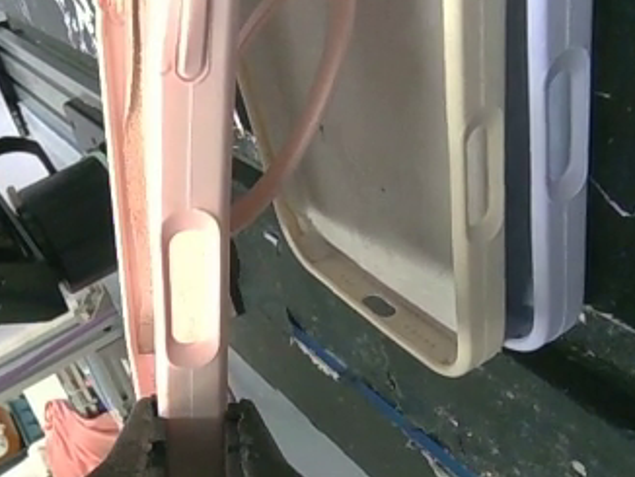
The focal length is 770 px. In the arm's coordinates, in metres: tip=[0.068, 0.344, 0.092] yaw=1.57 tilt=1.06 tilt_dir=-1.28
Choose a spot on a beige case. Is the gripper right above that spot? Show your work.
Beige case: pixel (365, 76)
Spot straight below the gripper: (450, 281)
Offset right in the image ~ -0.041 m
Offset up in the image ~ 0.022 m
Image right, in the arm's axes = (cos(yaw), sin(yaw)) = (cos(1.57), sin(1.57)) = (0.001, 1.000)
Image up, in the arm's axes = (-sin(yaw), cos(yaw)) = (-1.000, 0.001)
Move = offset right * image right + offset up * image up = -0.041 * (0.001, 1.000) + 0.022 * (-1.000, 0.001) = (-0.022, -0.041) m
Goal = tip + move = (0.068, 0.344) + (-0.022, -0.041) = (0.046, 0.303) m
Length of the move = sqrt((-0.022)**2 + (-0.041)**2) = 0.047 m
Lined up (within 0.02 m)? 0.047 >= 0.02, so no
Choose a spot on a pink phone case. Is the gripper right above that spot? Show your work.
Pink phone case: pixel (162, 76)
Spot straight below the gripper: (450, 281)
Offset right in the image ~ -0.024 m
Offset up in the image ~ 0.067 m
Image right, in the arm's axes = (cos(yaw), sin(yaw)) = (cos(1.57), sin(1.57)) = (0.001, 1.000)
Image up, in the arm's axes = (-sin(yaw), cos(yaw)) = (-1.000, 0.001)
Move = offset right * image right + offset up * image up = -0.024 * (0.001, 1.000) + 0.067 * (-1.000, 0.001) = (-0.067, -0.024) m
Goal = tip + move = (0.068, 0.344) + (-0.067, -0.024) = (0.001, 0.320) m
Length of the move = sqrt((-0.067)**2 + (-0.024)**2) = 0.071 m
Lined up (within 0.02 m)? 0.071 >= 0.02, so no
